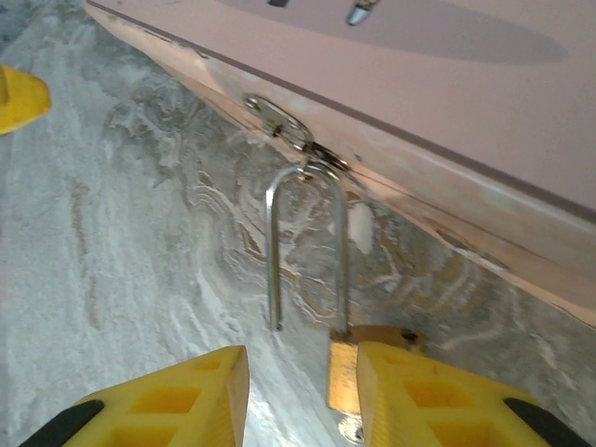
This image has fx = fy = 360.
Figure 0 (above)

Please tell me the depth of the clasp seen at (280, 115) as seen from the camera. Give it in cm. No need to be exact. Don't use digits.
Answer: eight centimetres
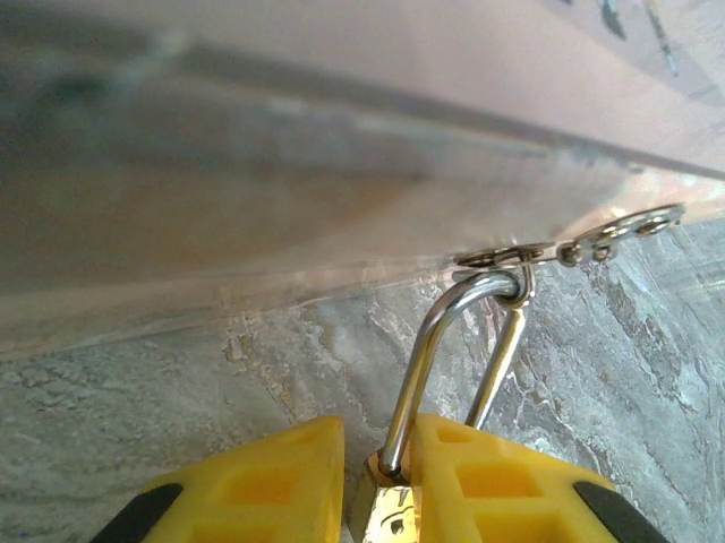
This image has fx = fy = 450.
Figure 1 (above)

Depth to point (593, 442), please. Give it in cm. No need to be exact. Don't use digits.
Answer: nineteen centimetres
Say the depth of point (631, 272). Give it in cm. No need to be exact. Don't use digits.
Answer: twenty-seven centimetres
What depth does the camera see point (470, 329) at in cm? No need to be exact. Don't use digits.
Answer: sixteen centimetres
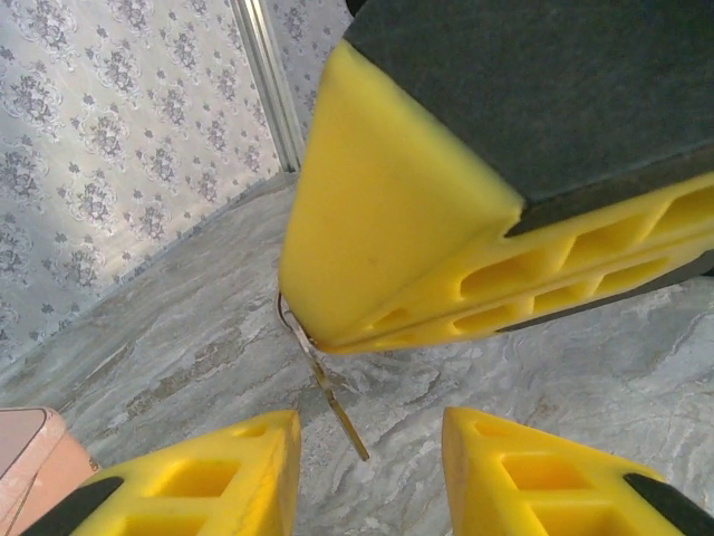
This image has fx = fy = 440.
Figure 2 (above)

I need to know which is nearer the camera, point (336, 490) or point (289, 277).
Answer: point (289, 277)
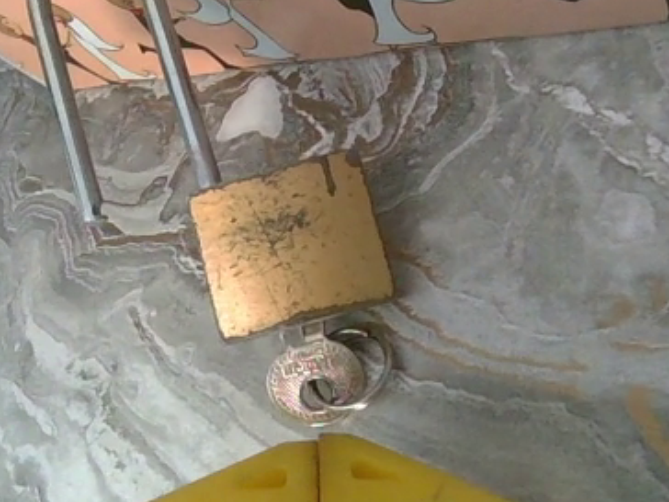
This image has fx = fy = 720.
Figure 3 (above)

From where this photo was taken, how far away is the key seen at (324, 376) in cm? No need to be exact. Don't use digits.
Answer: twelve centimetres
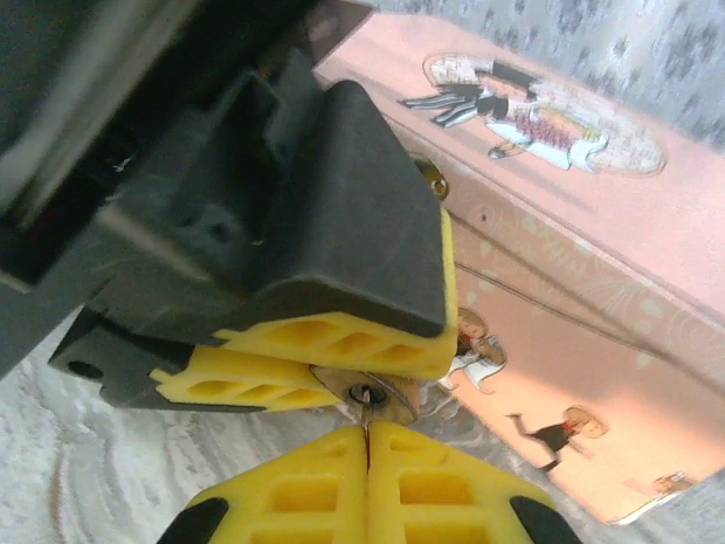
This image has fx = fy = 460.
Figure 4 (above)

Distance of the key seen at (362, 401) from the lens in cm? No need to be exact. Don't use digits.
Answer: eleven centimetres
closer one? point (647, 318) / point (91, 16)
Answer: point (91, 16)
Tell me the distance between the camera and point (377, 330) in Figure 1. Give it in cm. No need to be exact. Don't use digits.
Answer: thirteen centimetres
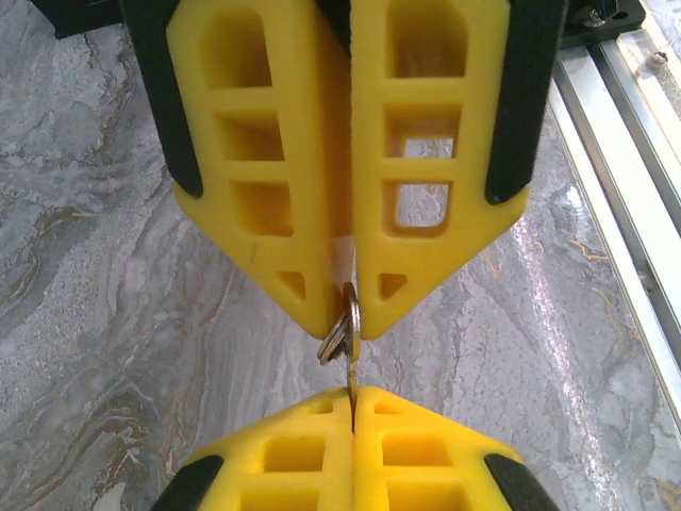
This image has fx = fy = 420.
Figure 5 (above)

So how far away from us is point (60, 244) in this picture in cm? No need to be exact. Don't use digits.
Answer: twenty-nine centimetres
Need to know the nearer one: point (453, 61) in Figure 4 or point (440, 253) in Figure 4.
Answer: point (440, 253) in Figure 4
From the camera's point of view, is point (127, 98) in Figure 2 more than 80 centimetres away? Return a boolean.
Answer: false
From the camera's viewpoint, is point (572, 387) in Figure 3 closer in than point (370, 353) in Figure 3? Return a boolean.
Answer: true
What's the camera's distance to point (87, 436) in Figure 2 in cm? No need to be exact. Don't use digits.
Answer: thirty-six centimetres
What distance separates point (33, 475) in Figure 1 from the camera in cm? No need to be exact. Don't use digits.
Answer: seven centimetres
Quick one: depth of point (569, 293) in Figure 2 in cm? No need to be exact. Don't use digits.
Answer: seven centimetres
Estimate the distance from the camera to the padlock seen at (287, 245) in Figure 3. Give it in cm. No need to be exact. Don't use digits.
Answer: eleven centimetres
